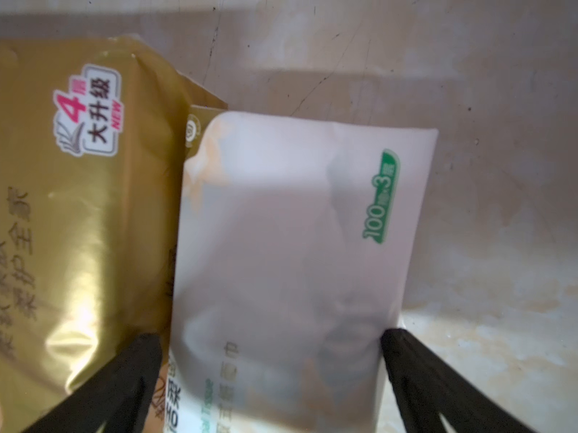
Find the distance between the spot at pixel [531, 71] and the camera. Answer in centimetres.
11.8 cm
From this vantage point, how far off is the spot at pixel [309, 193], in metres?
0.085 m
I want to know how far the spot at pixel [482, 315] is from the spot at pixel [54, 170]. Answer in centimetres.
19.6 cm
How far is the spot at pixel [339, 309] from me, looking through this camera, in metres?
0.089 m
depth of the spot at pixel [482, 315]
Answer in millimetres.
134 mm
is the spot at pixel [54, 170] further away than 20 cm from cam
no
